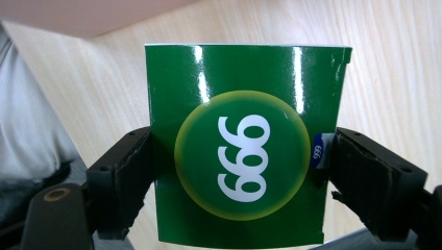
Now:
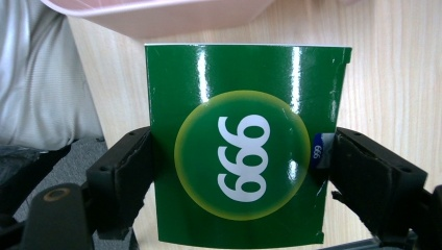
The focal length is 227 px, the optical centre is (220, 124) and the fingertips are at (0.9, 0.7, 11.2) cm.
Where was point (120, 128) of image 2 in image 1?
[94, 142]
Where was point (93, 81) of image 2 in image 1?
[52, 96]
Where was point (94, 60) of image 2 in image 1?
[47, 72]
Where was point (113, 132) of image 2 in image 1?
[87, 148]
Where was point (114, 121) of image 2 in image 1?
[85, 136]
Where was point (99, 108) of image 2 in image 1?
[67, 125]
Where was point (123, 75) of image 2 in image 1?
[84, 83]
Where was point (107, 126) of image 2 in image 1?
[80, 143]
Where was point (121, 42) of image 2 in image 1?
[72, 45]
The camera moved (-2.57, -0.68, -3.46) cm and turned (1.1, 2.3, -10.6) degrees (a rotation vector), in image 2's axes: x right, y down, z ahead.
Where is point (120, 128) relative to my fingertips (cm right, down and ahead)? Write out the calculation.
In image 1: (94, 142)
Lens distortion: small
Without the rotation = (94, 142) rotated by (-1.1, -2.3, 10.6) degrees = (80, 122)
Parallax in x = 80 - 120 = -40 px
Pixels from centre = 80 - 220 = -140 px
Depth = (focal length * move right - pixels from centre * move ahead) / parallax = (227 * (-2.57) - (-140) * (-3.46)) / (-40) = (-583.39 - 484.4) / (-40) = -1067.79 / (-40) = 26.7 cm
Right of the camera = (x - centre x) * depth / focal length = (120 - 220) * 26.7 / 227 = -11.8 cm
Down from the camera = (y - centre y) * depth / focal length = (128 - 124) * 26.7 / 227 = 0.5 cm
From the fingertips = (right, down, depth) - fingertips = (-11.8, 0.5, 26.7) - (0.9, 0.7, 11.2) = (-12.7, -0.2, 15.5) cm
Between the fingers? no
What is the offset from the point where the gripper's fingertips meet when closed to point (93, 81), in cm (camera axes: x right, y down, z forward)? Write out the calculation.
In image 1: (52, 96)
Lens distortion: small
Without the rotation = (52, 96) rotated by (-1.1, -2.3, 10.6) degrees = (46, 68)
Parallax in x = 46 - 93 = -47 px
Pixels from centre = 46 - 220 = -174 px
Depth = (focal length * move right - pixels from centre * move ahead) / parallax = (227 * (-2.57) - (-174) * (-3.46)) / (-47) = (-583.39 - 602.04) / (-47) = -1185.43 / (-47) = 25.2 cm
Right of the camera ≈ -14.3 cm
Down from the camera ≈ -4.8 cm
From the fingertips = (right, down, depth) - fingertips = (-14.3, -4.8, 25.2) - (0.9, 0.7, 11.2) = (-15.2, -5.5, 14.0) cm
Between the fingers? no
